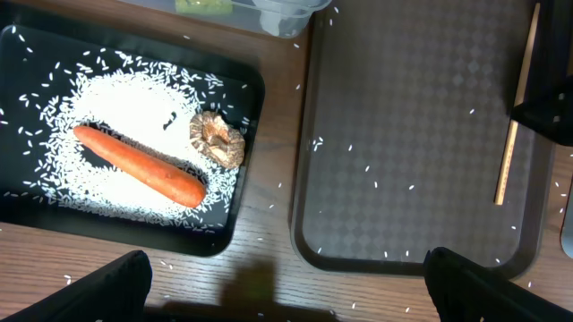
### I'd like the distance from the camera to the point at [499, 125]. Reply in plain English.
The estimated depth of the point at [499, 125] from the camera is 0.339 m.

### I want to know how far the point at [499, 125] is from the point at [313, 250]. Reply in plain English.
Straight-line distance, the point at [499, 125] to the point at [313, 250]: 0.262 m.

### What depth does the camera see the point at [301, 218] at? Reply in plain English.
The point at [301, 218] lies at roughly 0.317 m from the camera.

